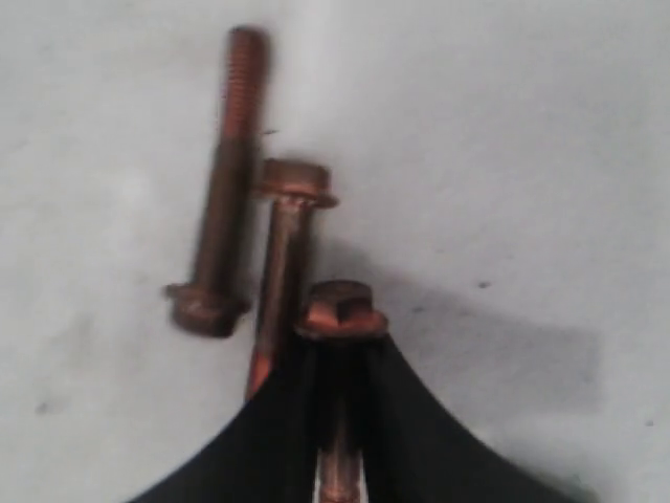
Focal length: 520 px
- nearest to cam (the copper bolt near 341,311|the point at 336,136): copper bolt near 341,311
- sensor-to-point at 165,127 distance (mm): 138
- viewer distance to the point at 171,377 (mm): 145
- camera range to the point at 305,435 (mm): 80
